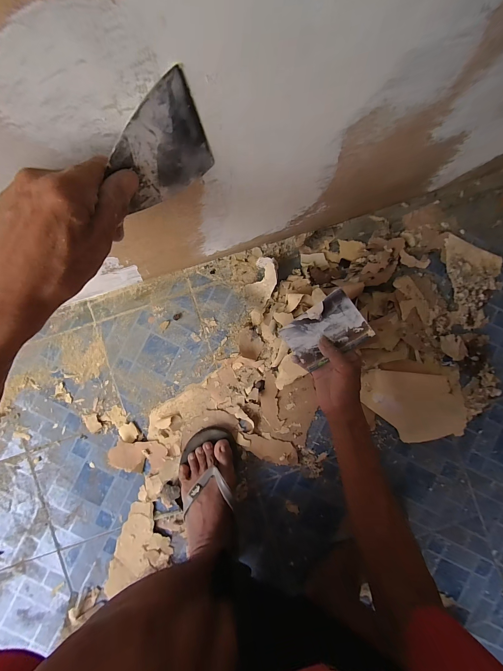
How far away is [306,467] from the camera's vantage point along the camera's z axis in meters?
0.515

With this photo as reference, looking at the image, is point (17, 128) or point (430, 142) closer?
point (17, 128)

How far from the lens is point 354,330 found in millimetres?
397

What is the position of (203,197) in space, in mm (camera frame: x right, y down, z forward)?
(-55, -160, 305)

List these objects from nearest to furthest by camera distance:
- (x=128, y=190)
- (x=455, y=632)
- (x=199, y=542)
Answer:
(x=128, y=190) < (x=455, y=632) < (x=199, y=542)

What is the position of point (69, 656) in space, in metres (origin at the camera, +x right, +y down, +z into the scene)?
(-0.093, 0.164, 0.133)

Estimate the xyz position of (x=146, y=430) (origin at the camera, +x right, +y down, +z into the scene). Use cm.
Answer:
(-20.5, 18.7, 51.4)

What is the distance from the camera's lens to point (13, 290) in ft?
0.537

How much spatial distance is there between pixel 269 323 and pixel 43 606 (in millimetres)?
708

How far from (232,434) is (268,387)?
0.388 ft

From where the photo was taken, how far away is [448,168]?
437 mm

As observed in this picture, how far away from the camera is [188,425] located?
1.680ft

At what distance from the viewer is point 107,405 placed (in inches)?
20.27

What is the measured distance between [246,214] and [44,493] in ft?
2.102

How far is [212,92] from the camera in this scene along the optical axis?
0.185 metres

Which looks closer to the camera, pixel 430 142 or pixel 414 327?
pixel 430 142

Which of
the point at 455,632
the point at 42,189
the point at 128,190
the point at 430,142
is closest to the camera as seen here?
the point at 42,189

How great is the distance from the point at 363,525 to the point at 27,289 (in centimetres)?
45.1

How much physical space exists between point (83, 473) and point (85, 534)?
0.388 feet

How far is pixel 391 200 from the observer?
1.637 feet

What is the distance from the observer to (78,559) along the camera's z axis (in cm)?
51.6

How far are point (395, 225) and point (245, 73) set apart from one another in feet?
1.487
